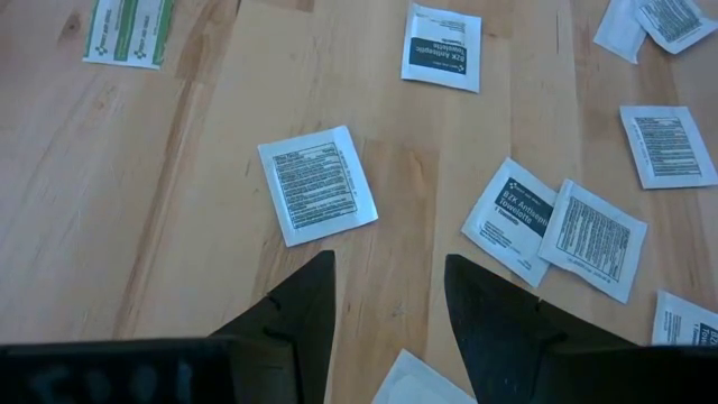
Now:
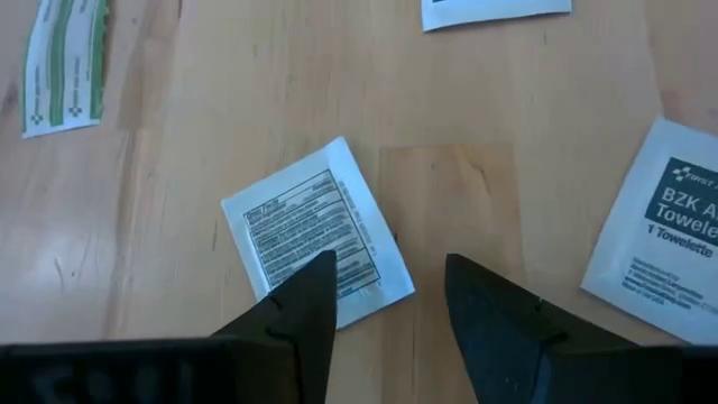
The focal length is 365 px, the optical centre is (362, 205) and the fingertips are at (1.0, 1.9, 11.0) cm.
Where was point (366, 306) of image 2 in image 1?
[347, 225]
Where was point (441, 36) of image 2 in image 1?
[409, 84]
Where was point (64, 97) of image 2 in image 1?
[131, 41]
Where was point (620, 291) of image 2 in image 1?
[478, 236]
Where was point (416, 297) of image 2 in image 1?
[376, 224]
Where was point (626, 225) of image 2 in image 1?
[486, 204]
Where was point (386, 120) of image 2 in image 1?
[372, 122]
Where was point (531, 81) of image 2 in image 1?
[453, 123]
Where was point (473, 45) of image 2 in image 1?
[427, 94]
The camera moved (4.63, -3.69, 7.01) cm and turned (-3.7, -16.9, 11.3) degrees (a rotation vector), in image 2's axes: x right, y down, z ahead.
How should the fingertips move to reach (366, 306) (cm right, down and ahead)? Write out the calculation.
Same point in image 1: (347, 225)
Lens distortion: small
Without the rotation = (347, 225) rotated by (3.7, 16.9, -11.3) degrees = (458, 193)
Parallax in y = 193 - 306 = -113 px
Pixels from centre = 193 - 205 = -12 px
Depth = (focal length * move down - pixels from centre * move ahead) / parallax = (365 * (-3.69) - (-12) * 7.01) / (-113) = (-1346.85 - (-84.12)) / (-113) = -1262.73 / (-113) = 11.2 cm
Right of the camera = (x - centre x) * depth / focal length = (366 - 362) * 11.2 / 365 = 0.1 cm
Down from the camera = (y - centre y) * depth / focal length = (306 - 205) * 11.2 / 365 = 3.1 cm
Offset = (right, down, depth) - fingertips = (0.1, 3.1, 11.2) - (1.0, 1.9, 11.0) = (-0.9, 1.2, 0.2) cm
Would the fingertips close on that exact spot? maybe
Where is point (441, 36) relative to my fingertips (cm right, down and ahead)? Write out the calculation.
Same point in image 1: (409, 84)
Lens distortion: small
Without the rotation = (409, 84) rotated by (3.7, 16.9, -11.3) degrees = (497, 28)
Parallax in x = 497 - 441 = 56 px
Pixels from centre = 497 - 362 = 135 px
Depth = (focal length * move right - pixels from centre * move ahead) / parallax = (365 * 4.63 - 135 * 7.01) / 56 = (1689.95 - 946.35) / 56 = 743.6 / 56 = 13.3 cm
Right of the camera = (x - centre x) * depth / focal length = (441 - 362) * 13.3 / 365 = 2.9 cm
Down from the camera = (y - centre y) * depth / focal length = (36 - 205) * 13.3 / 365 = -6.2 cm
Offset = (right, down, depth) - fingertips = (2.9, -6.2, 13.3) - (1.0, 1.9, 11.0) = (1.9, -8.1, 2.3) cm
Would the fingertips close on that exact spot? no
